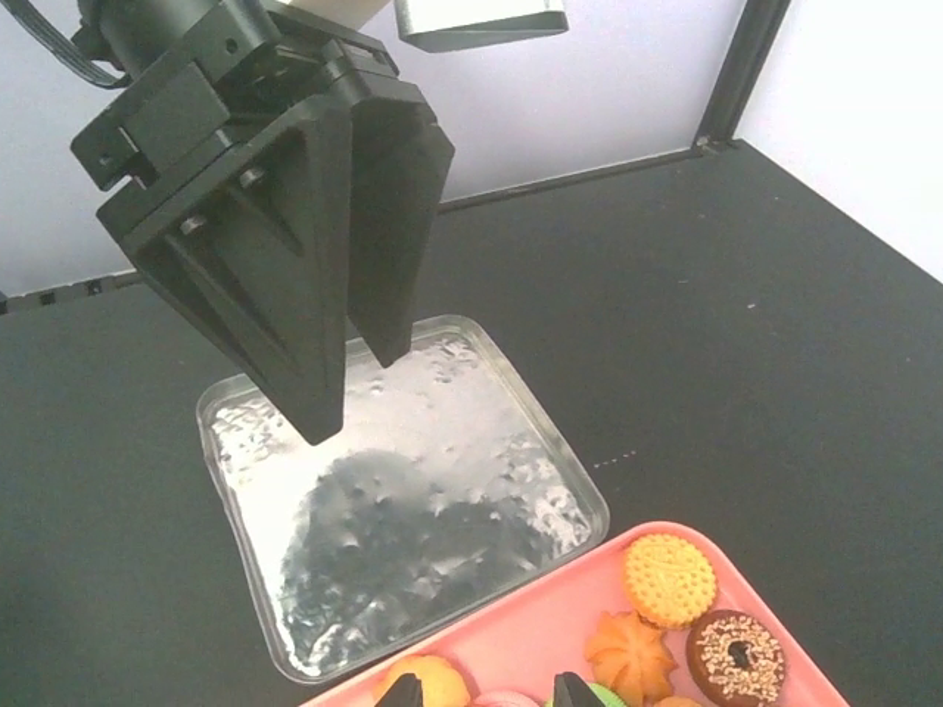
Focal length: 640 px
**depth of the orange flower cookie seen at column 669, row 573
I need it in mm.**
322 mm.

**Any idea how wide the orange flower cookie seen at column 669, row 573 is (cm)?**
4.8 cm.

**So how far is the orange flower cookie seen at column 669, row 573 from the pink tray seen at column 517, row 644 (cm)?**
8.5 cm.

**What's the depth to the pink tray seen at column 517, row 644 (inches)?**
11.9 in.

